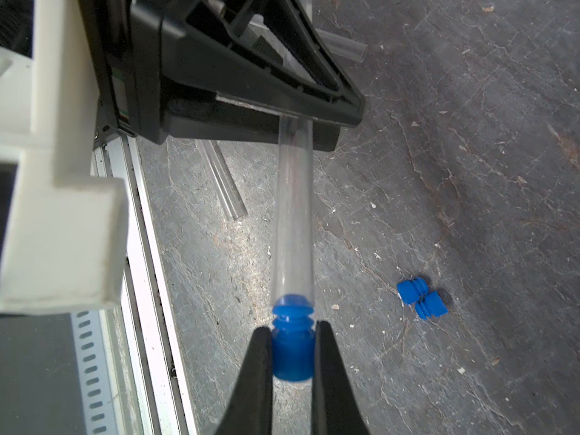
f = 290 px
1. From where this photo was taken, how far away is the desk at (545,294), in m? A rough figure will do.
around 0.21 m
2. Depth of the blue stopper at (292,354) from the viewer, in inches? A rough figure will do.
around 3 in
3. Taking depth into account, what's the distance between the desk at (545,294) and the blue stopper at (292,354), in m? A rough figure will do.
around 0.23 m
